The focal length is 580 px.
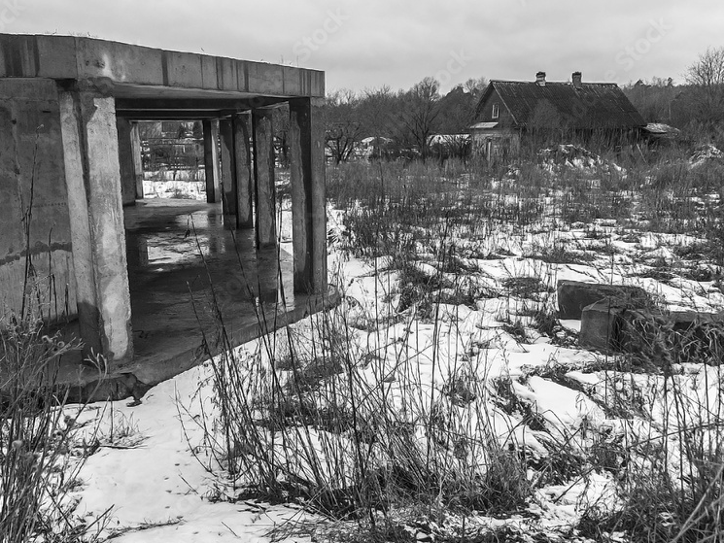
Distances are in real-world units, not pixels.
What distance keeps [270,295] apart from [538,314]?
116 inches

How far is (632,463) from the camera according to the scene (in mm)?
3123

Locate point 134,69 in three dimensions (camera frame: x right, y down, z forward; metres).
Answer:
(-1.73, -1.54, 4.35)

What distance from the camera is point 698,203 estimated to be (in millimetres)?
11403

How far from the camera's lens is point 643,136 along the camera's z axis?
107 feet

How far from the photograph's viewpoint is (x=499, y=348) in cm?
527

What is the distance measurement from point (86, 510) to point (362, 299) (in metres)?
4.29

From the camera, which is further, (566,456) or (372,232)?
(372,232)

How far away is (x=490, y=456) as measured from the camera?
294 cm

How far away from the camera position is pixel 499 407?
410 cm

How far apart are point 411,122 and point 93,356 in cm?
2858

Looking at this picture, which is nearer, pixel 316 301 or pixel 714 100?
pixel 316 301

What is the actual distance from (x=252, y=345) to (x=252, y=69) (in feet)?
8.60

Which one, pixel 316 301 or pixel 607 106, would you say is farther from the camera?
pixel 607 106

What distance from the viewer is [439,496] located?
8.71ft

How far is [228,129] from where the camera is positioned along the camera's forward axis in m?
10.9

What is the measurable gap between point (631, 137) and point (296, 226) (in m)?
30.6

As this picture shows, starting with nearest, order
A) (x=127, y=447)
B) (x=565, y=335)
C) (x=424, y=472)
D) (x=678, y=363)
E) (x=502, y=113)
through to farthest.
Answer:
(x=424, y=472) < (x=127, y=447) < (x=678, y=363) < (x=565, y=335) < (x=502, y=113)

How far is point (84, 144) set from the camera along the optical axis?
4.21 metres

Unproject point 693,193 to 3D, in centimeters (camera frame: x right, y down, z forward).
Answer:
(721, -170, 1283)

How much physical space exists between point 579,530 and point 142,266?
23.1 ft

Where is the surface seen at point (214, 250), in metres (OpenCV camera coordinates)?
(-2.35, -0.34, 9.21)

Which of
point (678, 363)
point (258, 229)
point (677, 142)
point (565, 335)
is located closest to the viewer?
point (678, 363)
